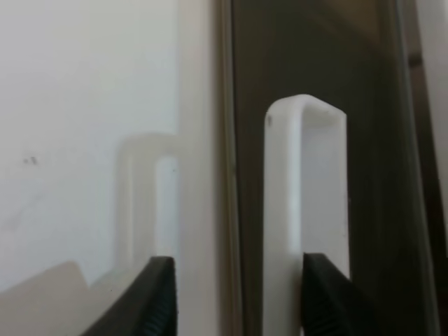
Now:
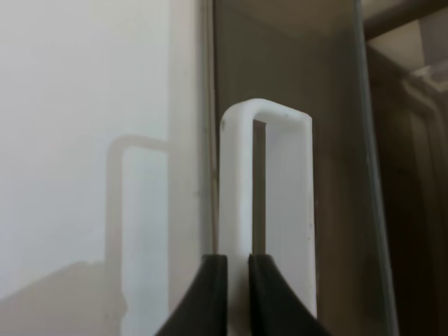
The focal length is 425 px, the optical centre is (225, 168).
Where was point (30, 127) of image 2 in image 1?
out of view
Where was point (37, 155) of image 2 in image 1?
out of view
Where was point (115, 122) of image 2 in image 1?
out of view
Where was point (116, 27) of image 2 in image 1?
out of view
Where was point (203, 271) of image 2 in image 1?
on the gripper
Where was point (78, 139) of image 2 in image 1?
out of view
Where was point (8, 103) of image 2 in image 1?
out of view
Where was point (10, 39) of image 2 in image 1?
out of view
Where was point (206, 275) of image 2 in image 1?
on the gripper
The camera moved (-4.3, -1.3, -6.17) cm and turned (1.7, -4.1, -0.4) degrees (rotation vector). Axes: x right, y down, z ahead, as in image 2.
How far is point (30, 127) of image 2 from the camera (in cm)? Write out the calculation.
Match in image 1: out of view, so can't triangulate
Depth by eye: about 14.8 cm
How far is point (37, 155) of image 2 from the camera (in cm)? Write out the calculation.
Match in image 1: out of view, so can't triangulate
Depth by eye: about 14.7 cm
